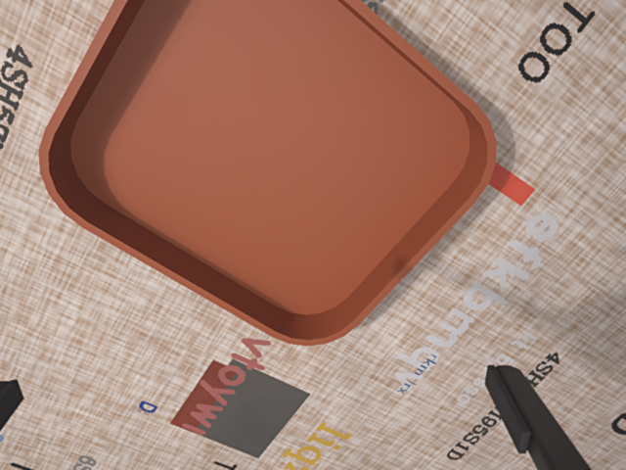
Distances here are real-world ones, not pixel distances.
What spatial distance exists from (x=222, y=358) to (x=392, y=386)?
124 mm

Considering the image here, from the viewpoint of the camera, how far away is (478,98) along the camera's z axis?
258mm

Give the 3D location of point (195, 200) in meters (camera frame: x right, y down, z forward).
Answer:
(-0.068, -0.020, 0.273)

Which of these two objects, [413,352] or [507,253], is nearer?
[507,253]

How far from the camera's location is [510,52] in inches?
9.80

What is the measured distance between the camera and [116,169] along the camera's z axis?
26.3 cm

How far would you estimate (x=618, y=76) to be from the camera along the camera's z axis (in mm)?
257

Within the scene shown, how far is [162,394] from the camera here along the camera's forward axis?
33.8 centimetres

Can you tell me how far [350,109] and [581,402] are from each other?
287 millimetres

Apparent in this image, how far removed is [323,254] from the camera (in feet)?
0.957

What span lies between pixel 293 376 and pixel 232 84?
20.1 centimetres

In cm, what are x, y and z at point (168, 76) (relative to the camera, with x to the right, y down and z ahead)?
(-7.4, -8.1, 24.4)

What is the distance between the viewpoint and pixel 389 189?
27.6 centimetres

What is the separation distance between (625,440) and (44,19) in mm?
489

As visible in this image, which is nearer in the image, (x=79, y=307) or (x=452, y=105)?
(x=452, y=105)

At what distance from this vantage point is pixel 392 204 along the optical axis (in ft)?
0.917

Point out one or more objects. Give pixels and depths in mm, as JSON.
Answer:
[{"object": "tray", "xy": [266, 155], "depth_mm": 264}]
